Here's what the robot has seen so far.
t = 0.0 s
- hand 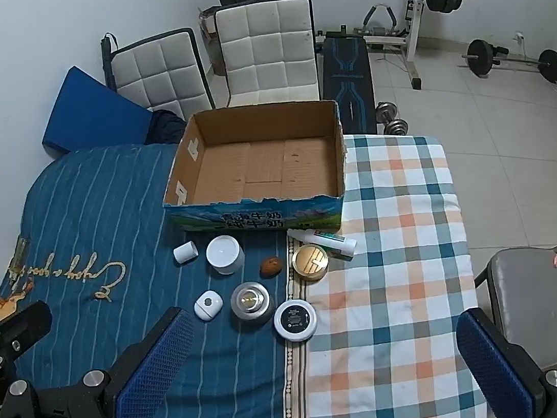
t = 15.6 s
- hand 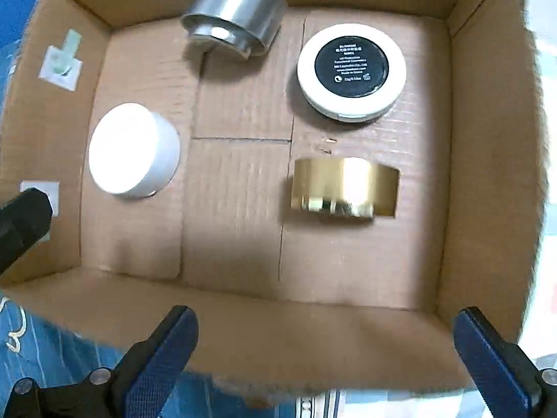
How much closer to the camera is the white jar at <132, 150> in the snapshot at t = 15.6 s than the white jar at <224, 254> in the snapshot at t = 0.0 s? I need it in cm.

37.4

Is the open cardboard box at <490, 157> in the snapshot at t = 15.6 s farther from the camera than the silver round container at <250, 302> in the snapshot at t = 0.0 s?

no

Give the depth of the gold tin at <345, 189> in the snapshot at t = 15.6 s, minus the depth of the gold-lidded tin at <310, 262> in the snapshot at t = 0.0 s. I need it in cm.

-38.8

